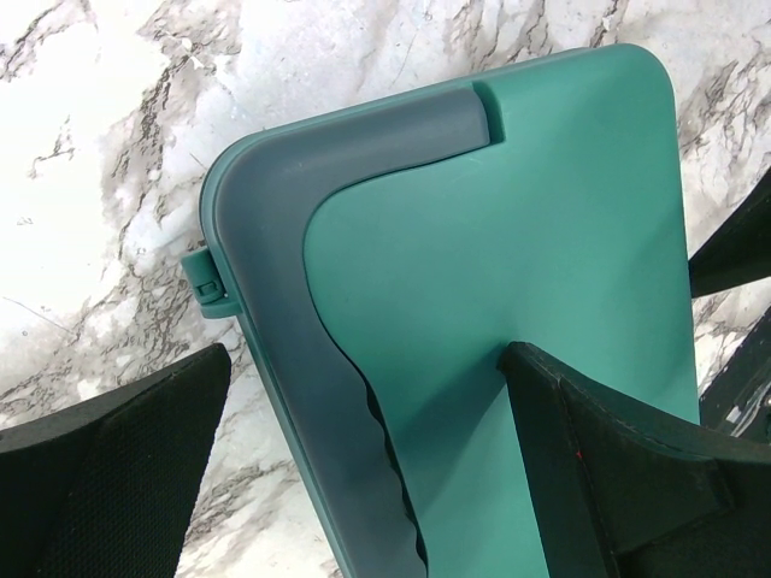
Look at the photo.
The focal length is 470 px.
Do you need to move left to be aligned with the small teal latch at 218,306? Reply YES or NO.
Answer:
YES
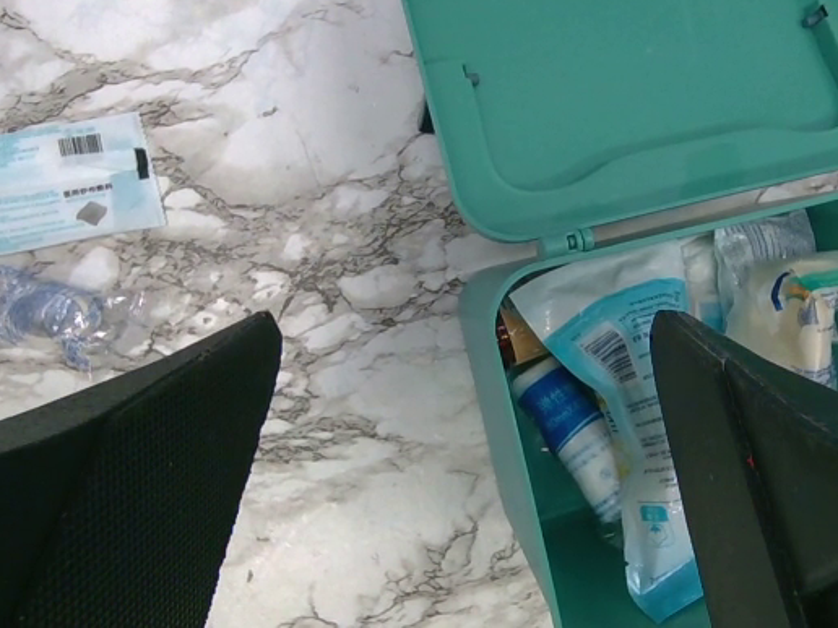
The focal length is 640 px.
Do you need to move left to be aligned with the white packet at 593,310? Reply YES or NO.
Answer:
NO
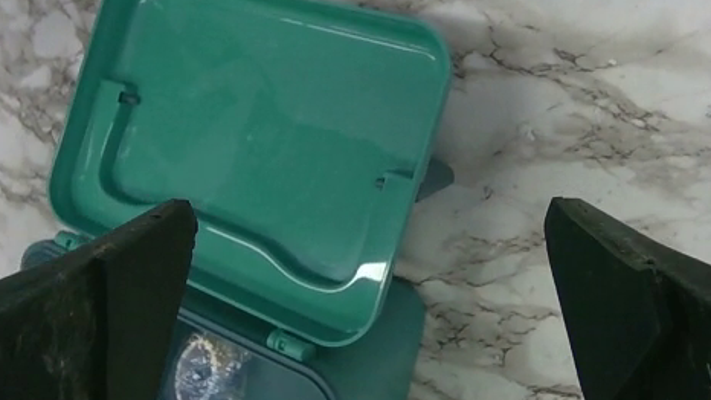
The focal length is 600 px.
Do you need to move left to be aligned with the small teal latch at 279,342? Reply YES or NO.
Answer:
YES
